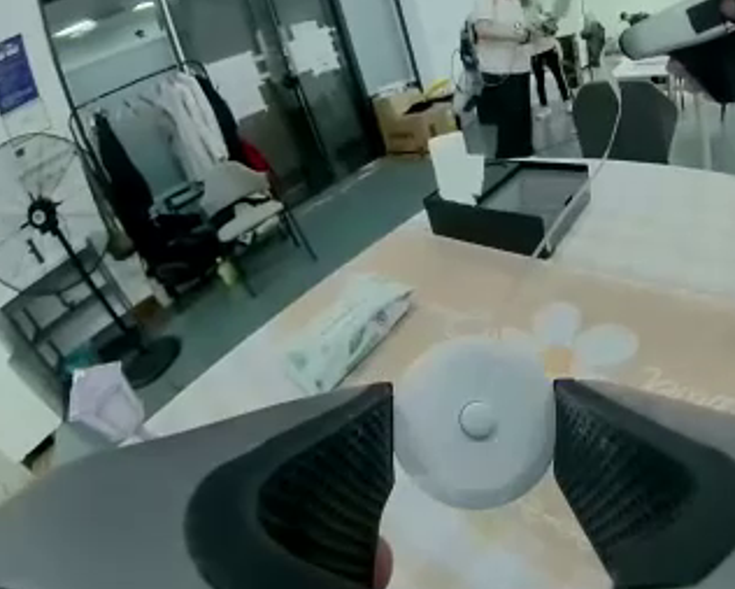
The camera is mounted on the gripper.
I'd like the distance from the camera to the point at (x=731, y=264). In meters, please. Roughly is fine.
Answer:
I'd say 0.32 m.
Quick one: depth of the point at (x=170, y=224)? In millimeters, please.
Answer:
Close to 2850 mm.
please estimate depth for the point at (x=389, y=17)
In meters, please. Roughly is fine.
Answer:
3.49 m from the camera.
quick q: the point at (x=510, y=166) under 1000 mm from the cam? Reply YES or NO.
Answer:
YES
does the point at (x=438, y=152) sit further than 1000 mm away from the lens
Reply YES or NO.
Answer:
NO
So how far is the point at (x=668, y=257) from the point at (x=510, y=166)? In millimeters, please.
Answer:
Just about 361 mm.
